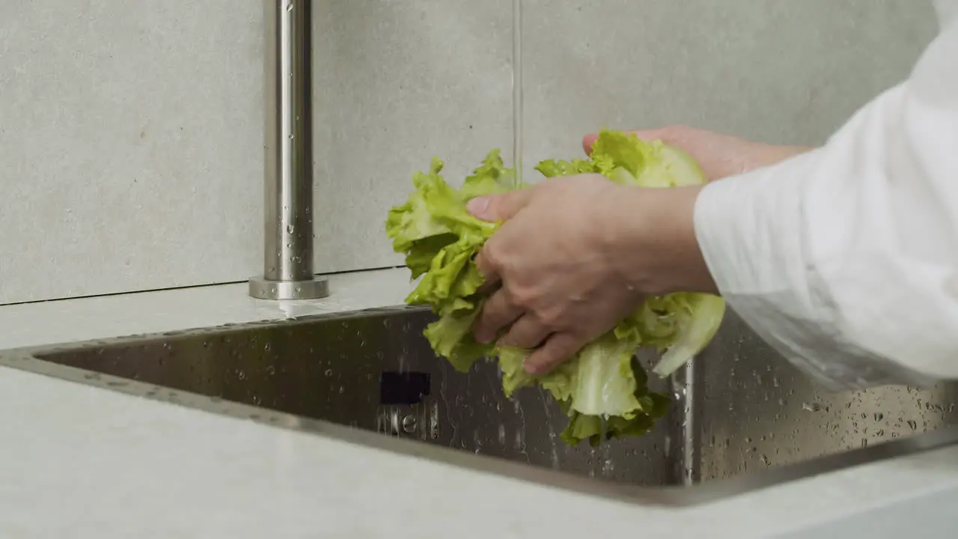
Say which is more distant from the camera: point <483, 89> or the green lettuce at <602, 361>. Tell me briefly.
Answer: Point <483, 89>.
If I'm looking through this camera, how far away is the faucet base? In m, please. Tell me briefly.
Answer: Depth: 1.27 meters.
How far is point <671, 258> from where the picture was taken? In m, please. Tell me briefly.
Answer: Approximately 0.90 meters.
